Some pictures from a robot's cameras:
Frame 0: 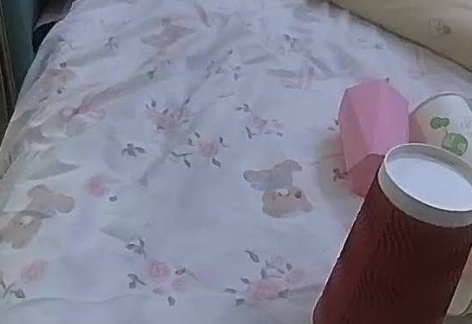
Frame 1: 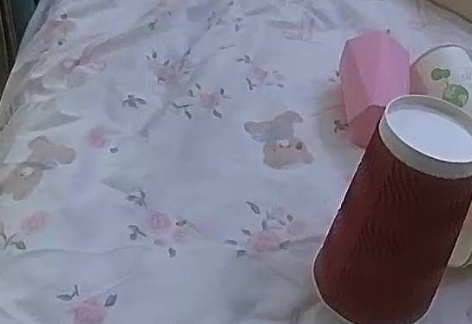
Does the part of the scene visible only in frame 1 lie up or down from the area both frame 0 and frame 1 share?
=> down
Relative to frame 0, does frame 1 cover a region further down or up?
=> down
